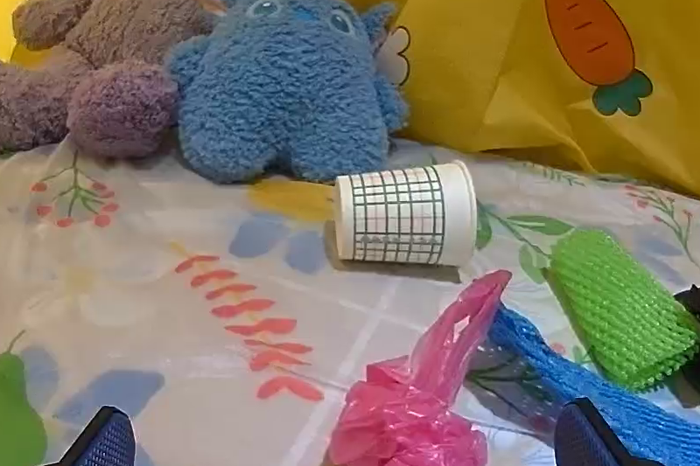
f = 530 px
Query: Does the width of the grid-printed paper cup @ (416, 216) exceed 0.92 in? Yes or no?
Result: Yes.
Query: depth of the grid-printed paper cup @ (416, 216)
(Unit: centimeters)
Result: Approximately 29.9 cm.
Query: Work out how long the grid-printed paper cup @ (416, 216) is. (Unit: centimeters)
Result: Approximately 8.1 cm.
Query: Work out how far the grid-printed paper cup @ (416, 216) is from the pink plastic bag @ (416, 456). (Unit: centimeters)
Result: Approximately 16.4 cm.
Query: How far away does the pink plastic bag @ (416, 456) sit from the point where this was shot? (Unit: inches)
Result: Approximately 6.4 in.
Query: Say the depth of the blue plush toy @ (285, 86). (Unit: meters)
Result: Approximately 0.380 m.
